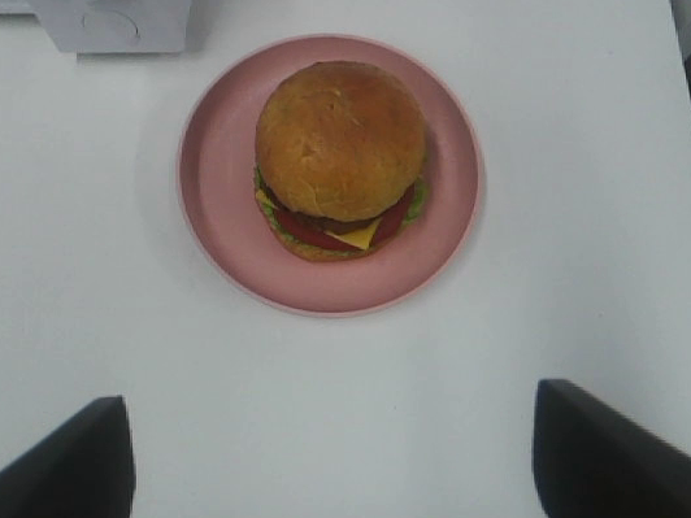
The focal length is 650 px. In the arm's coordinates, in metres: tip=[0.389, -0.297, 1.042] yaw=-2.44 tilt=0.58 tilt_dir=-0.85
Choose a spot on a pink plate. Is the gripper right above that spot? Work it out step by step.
Pink plate: at (220, 222)
Going straight down, the gripper lands at: (324, 425)
Gap right in the image ≈ -0.071 m
Gap up in the image ≈ 0.135 m
Image right, in the arm's axes = (cos(yaw), sin(yaw)) = (cos(-2.44), sin(-2.44)) = (-0.764, -0.645)
Image up, in the arm's axes = (-sin(yaw), cos(yaw)) = (0.645, -0.764)
Move = gap right × image right + gap up × image up = -0.071 × (-0.764, -0.645) + 0.135 × (0.645, -0.764) = (0.141, -0.057) m
Goal = tip + move = (0.389, -0.297) + (0.141, -0.057) = (0.530, -0.354) m
Distance to move = √(0.141² + (-0.057)²) = 0.152 m
Lined up (within 0.02 m)? 0.152 ≥ 0.02, so no
